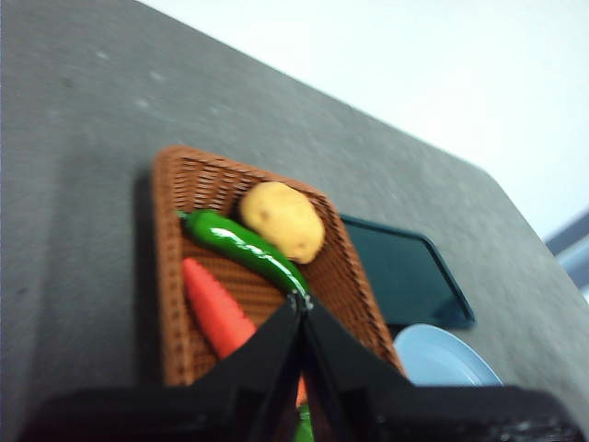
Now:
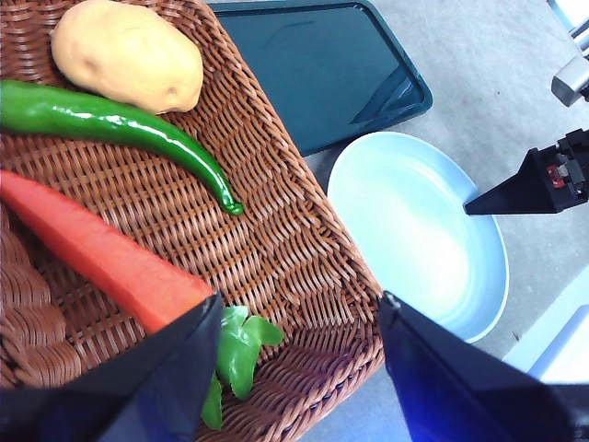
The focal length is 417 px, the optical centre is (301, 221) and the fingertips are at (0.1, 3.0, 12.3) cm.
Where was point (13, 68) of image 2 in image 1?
[208, 206]
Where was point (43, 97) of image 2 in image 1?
[225, 224]
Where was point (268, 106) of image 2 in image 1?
[361, 274]
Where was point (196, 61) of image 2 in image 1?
[321, 232]
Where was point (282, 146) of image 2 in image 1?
[367, 303]
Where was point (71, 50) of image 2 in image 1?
[257, 203]
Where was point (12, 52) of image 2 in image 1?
[212, 198]
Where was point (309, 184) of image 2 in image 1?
[384, 334]
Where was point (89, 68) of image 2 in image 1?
[262, 217]
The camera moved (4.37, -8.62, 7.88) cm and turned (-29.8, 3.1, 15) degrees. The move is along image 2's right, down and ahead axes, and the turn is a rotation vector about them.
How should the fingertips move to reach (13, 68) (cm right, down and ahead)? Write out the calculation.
Match in image 1: (208, 206)
Lens distortion: small
With the camera's turn undone = (208, 206) rotated by (29.8, -3.1, -15) degrees = (134, -2)
Parallax in x = 134 − 13 = 121 px
Pixels from centre = 134 − 301 = -167 px
Depth = (focal length × move right − pixels from centre × move ahead) / parallax = (417 × 4.37 − (-167) × 7.88) / 121 = (1822.29 − (-1315.96)) / 121 = 3138.25 / 121 = 25.9 cm
Right of the camera = (x − centre x) × depth / focal length = (13 − 301) × 25.9 / 417 = -17.9 cm
Down from the camera = (y − centre y) × depth / focal length = (68 − 221) × 25.9 / 417 = -9.5 cm
Offset = (right, down, depth) − fingertips = (-17.9, -9.5, 25.9) − (0.1, 3.0, 12.3) = (-18.0, -12.5, 13.6) cm
Would closing now pinch that exact spot? no
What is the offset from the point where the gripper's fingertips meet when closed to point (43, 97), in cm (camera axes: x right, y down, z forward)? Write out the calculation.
Match in image 1: (225, 224)
Lens distortion: small
With the camera's turn undone = (225, 224) rotated by (29.8, -3.1, -15) degrees = (162, 15)
Parallax in x = 162 − 43 = 119 px
Pixels from centre = 162 − 301 = -139 px
Depth = (focal length × move right − pixels from centre × move ahead) / parallax = (417 × 4.37 − (-139) × 7.88) / 119 = (1822.29 − (-1095.32)) / 119 = 2917.61 / 119 = 24.5 cm
Right of the camera ≈ -15.0 cm
Down from the camera ≈ -7.3 cm
Offset = (right, down, depth) − fingertips = (-15.0, -7.3, 24.5) − (0.1, 3.0, 12.3) = (-15.1, -10.3, 12.2) cm
Would closing now pinch that exact spot? no
